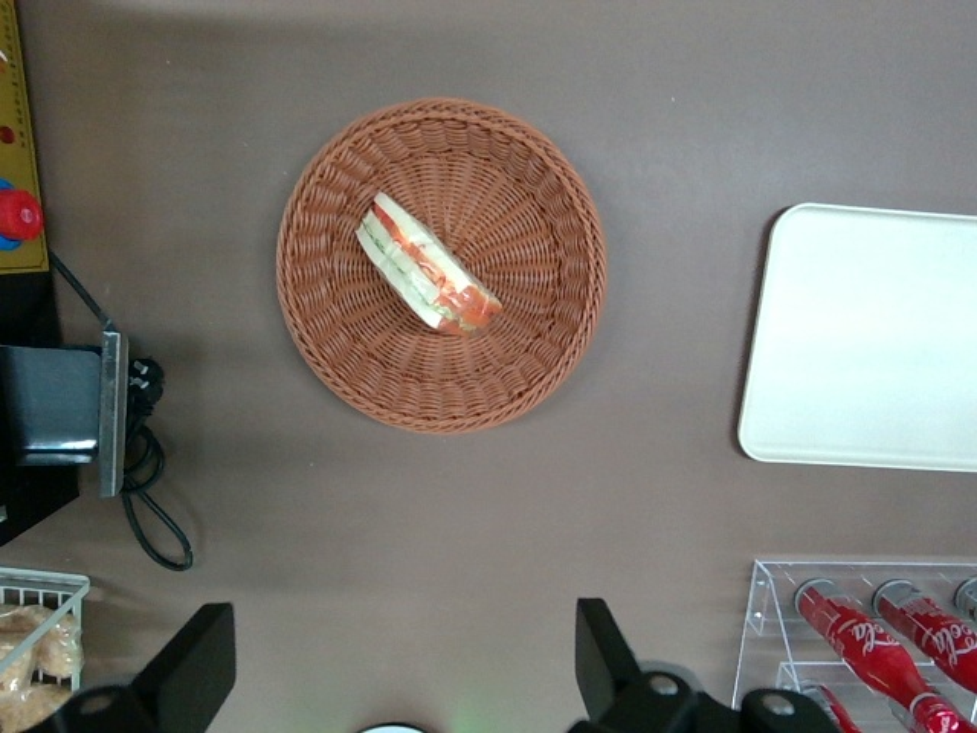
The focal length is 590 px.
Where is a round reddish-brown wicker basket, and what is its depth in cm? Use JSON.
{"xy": [466, 167], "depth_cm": 54.9}
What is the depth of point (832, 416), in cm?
62.5
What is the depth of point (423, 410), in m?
0.570
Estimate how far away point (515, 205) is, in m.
0.559
